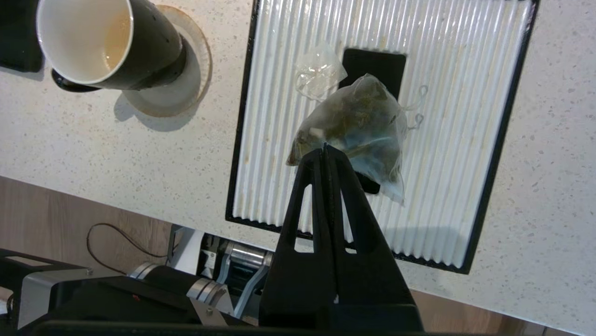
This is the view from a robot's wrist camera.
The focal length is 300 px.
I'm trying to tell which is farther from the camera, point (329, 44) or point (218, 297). point (218, 297)
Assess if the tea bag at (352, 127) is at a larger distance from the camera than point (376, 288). Yes
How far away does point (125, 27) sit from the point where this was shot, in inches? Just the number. 11.3
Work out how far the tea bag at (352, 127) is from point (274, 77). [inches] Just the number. 7.7
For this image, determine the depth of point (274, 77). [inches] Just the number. 11.5
